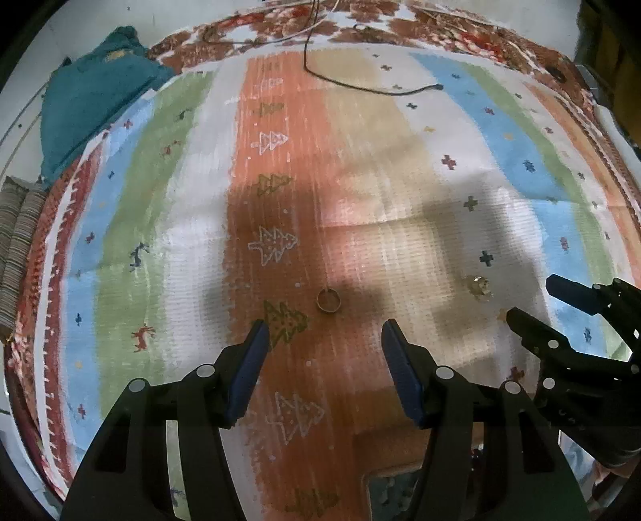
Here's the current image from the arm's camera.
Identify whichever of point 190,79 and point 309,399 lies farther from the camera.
point 190,79
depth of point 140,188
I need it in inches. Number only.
9.2
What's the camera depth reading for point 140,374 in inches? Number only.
6.3
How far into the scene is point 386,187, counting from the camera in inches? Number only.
8.6
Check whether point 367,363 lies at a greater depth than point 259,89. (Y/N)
N
